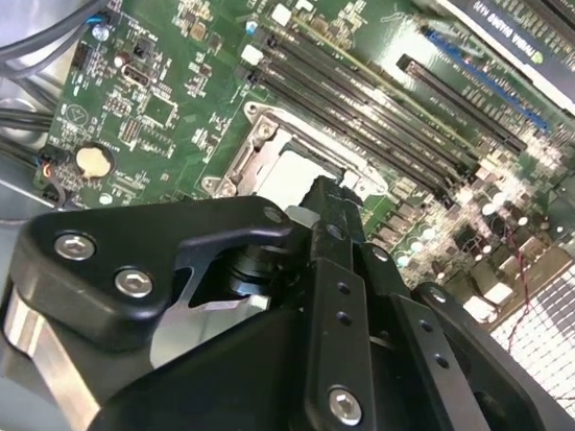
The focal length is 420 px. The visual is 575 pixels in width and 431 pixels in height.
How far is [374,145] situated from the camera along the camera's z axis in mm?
249

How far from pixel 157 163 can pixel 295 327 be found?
20.6cm

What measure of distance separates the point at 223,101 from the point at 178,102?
0.086 feet

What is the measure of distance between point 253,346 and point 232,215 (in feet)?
0.125

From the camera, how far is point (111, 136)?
25.5 centimetres

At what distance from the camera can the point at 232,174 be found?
0.259 metres

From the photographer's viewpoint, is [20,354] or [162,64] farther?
[162,64]

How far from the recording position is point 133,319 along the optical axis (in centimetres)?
6.6

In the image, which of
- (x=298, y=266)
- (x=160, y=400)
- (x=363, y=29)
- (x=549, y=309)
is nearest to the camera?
(x=160, y=400)

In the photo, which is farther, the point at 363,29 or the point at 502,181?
the point at 502,181

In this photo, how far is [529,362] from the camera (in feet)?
0.797

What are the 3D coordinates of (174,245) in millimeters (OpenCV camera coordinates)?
(-22, 6, 84)

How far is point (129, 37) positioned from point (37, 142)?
106 millimetres

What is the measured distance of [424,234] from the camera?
27.5 centimetres

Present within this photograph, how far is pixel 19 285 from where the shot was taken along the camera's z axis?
0.069m

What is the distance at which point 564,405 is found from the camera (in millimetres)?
213

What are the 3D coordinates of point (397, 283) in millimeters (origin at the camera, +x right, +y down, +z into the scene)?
(30, 19, 113)

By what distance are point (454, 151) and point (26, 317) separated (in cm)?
24.0

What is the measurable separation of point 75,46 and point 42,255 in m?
0.216

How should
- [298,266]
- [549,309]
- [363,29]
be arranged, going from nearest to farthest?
[298,266]
[363,29]
[549,309]

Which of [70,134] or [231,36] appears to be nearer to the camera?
[231,36]

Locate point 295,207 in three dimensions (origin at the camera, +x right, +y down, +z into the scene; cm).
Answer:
(0.3, -0.3, 13.5)

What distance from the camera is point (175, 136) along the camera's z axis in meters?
0.254
